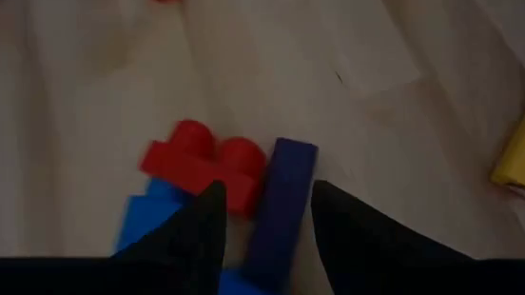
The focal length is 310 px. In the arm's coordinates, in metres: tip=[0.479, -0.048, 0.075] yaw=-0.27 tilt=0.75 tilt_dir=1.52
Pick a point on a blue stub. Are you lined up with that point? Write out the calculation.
Blue stub: at (267, 263)
Spot straight below the gripper: (287, 218)
Error right in the image ~ -0.012 m
Error up in the image ~ -0.022 m
Image right, in the arm's axes = (cos(yaw), sin(yaw)) = (cos(-0.27), sin(-0.27)) = (0.964, -0.267)
Image up, in the arm's axes = (-sin(yaw), cos(yaw)) = (0.267, 0.964)
Move = error right * image right + error up * image up = -0.012 * (0.964, -0.267) + (-0.022) * (0.267, 0.964) = (-0.017, -0.018) m
Goal = tip + move = (0.479, -0.048) + (-0.017, -0.018) = (0.462, -0.066) m
Distance to move = sqrt((-0.017)**2 + (-0.018)**2) = 0.025 m
Lined up (within 0.02 m)? 0.025 >= 0.02, so no
